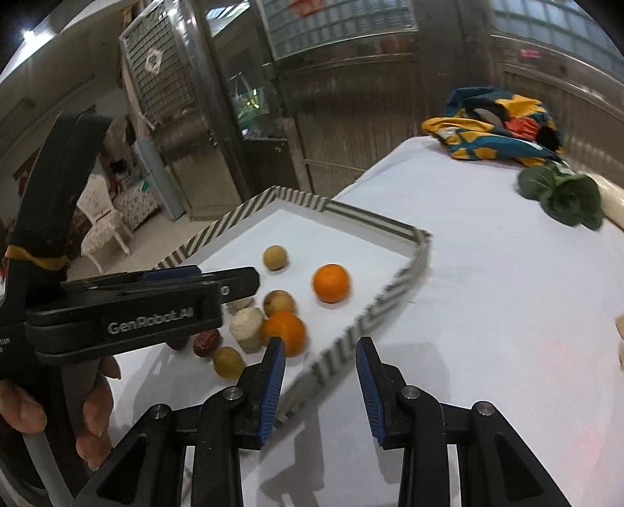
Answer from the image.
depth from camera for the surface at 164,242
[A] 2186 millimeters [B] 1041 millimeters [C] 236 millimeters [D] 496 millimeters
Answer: A
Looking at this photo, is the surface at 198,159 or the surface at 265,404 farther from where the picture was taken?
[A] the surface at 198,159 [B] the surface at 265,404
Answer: A
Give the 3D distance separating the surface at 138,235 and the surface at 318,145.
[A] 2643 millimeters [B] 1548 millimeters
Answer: A
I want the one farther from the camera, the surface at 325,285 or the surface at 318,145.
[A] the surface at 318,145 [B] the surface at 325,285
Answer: A
